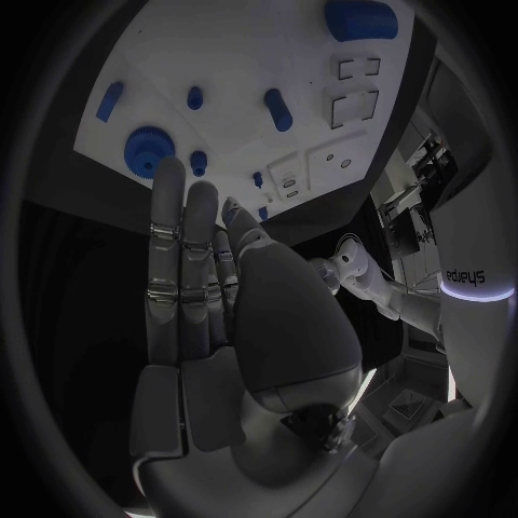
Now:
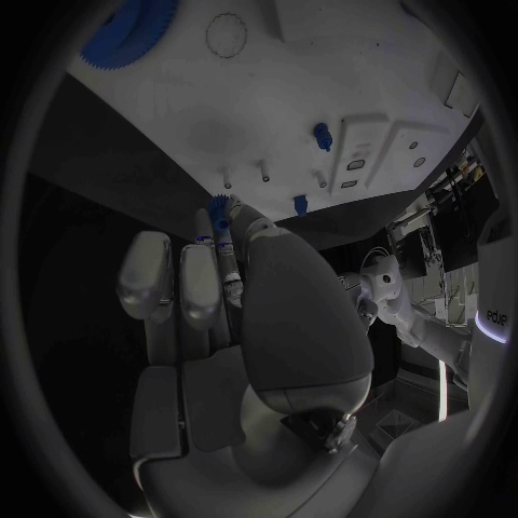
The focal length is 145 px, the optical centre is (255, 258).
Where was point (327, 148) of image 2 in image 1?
[259, 186]
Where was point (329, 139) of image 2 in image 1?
[260, 181]
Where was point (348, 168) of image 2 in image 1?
[284, 187]
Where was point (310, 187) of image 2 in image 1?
[266, 202]
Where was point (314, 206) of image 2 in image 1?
[274, 212]
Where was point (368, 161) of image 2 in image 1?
[297, 178]
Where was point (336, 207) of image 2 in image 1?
[295, 208]
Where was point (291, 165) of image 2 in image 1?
[248, 195]
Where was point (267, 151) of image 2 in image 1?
[231, 193]
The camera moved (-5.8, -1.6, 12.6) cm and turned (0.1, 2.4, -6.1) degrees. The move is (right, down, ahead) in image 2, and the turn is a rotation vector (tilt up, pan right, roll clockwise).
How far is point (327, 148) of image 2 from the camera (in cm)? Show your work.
In image 1: (259, 186)
Lens distortion: too large to triangulate
Estimated depth ≈ 10.8 cm
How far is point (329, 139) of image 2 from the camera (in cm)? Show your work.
In image 1: (260, 181)
Lens distortion: too large to triangulate
Estimated depth ≈ 10.4 cm
